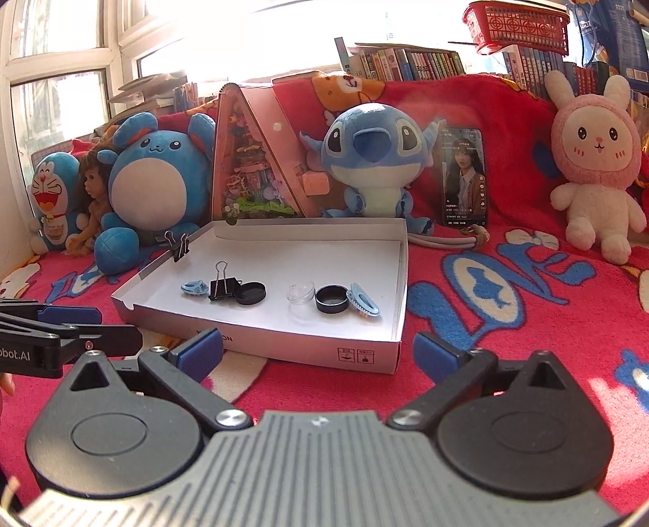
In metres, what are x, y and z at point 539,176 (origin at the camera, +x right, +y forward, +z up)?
(0.367, 0.399, 0.138)

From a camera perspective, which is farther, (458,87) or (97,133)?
(97,133)

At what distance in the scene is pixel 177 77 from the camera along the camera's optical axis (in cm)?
52.8

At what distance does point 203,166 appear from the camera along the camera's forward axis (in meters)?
0.464

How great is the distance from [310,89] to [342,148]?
0.176 metres

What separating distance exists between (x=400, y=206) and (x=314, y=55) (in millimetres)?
495

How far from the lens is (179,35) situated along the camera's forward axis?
2.110 ft

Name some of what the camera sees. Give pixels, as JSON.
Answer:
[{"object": "clear dome", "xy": [301, 293]}]

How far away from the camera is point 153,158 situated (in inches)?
16.59

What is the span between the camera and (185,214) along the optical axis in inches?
18.36

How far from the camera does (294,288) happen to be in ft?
1.021

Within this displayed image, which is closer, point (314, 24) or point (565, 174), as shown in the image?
point (565, 174)

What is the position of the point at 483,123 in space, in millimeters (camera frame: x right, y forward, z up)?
(262, 404, 218)

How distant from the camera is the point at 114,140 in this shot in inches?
16.24

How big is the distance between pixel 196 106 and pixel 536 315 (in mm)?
650

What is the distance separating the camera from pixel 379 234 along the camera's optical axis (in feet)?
1.317

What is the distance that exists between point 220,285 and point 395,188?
262 mm

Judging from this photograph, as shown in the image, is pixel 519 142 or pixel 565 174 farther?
pixel 519 142
